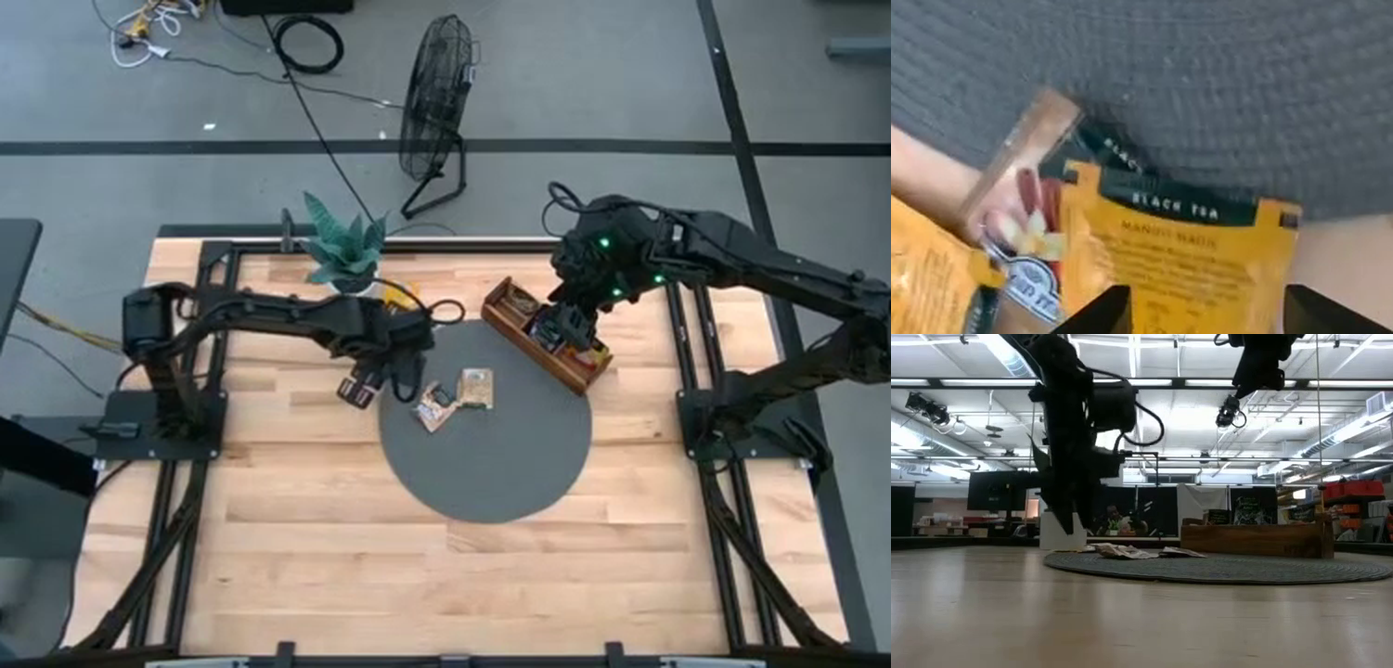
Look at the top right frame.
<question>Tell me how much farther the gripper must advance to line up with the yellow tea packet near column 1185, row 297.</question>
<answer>Approx. 3.1 cm.</answer>
